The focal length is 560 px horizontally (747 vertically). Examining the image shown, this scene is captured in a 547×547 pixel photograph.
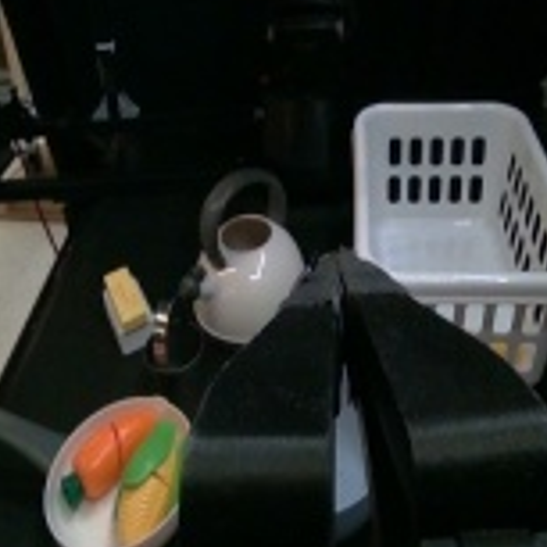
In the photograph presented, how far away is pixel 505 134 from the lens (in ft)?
1.96

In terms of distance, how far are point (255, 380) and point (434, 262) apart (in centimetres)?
55.3

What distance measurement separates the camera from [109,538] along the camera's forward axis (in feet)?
1.39

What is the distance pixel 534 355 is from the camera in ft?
1.54

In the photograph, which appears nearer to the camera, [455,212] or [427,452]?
[427,452]

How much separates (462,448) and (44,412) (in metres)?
0.51

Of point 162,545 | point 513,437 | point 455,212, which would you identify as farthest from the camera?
point 455,212

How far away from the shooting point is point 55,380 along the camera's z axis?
0.55 metres

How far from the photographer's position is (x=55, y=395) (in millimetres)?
534

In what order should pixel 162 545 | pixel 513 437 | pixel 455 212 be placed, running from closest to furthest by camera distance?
pixel 513 437, pixel 162 545, pixel 455 212

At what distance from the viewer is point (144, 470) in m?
0.42

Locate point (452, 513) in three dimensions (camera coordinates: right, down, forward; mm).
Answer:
(23, 23, 72)

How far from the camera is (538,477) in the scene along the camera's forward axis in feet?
0.23

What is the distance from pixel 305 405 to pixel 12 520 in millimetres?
445

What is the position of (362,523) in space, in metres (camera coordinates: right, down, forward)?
(0.066, 0.136, 0.415)

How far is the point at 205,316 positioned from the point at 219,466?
47.1cm

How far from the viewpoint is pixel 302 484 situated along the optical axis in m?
0.07

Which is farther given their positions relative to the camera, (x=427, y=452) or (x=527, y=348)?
(x=527, y=348)

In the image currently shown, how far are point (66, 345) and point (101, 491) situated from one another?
178 millimetres

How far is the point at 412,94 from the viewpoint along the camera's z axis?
806 mm

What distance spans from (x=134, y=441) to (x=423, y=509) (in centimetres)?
40.0

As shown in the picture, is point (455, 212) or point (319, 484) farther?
point (455, 212)

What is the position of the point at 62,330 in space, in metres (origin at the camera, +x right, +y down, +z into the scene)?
(-0.213, 0.042, 0.592)
